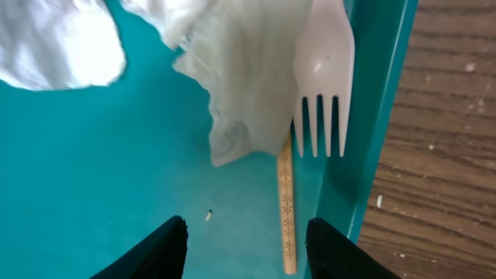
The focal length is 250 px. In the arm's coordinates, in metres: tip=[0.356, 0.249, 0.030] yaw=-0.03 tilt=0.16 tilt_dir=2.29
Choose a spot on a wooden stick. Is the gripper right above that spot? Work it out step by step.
Wooden stick: at (287, 202)
Spot straight below the gripper: (252, 189)
Error right in the picture ~ 0.017 m
Error up in the picture ~ -0.005 m
Picture right, in the arm's axes = (cos(yaw), sin(yaw)) = (cos(-0.03), sin(-0.03)) = (1.000, -0.030)
Picture up, in the arm's axes = (-sin(yaw), cos(yaw)) = (0.030, 1.000)
Move = error right * picture right + error up * picture up = 0.017 * (1.000, -0.030) + (-0.005) * (0.030, 1.000) = (0.017, -0.006) m
Goal = tip + move = (0.356, 0.249) + (0.017, -0.006) = (0.373, 0.243) m
Distance to move = sqrt(0.017**2 + (-0.006)**2) = 0.018 m
Lined up (within 0.02 m)? 0.018 < 0.02, so yes
